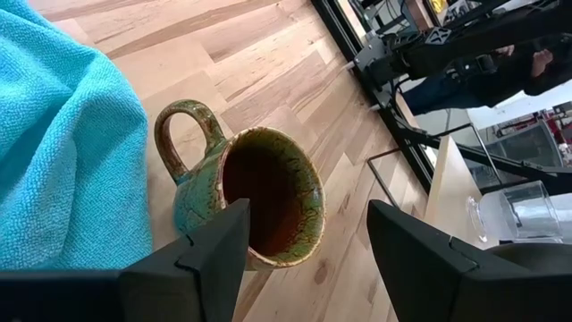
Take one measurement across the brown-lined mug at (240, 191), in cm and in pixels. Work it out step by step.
Real span ≈ 14.0 cm
Endpoints: (164, 164), (325, 222)
Span in the image = √((325 - 164)² + (222 - 164)²) = 171 px
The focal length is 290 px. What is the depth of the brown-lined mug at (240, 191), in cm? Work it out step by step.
Depth = focal length · real span / span in the image = 290 · 14.0 / 171 = 23.7 cm
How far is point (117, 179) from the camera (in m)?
0.219
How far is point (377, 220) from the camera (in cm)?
9.5
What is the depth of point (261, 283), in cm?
31.1
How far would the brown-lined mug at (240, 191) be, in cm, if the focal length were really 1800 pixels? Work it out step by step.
Depth = focal length · real span / span in the image = 1800 · 14.0 / 171 = 147.4 cm
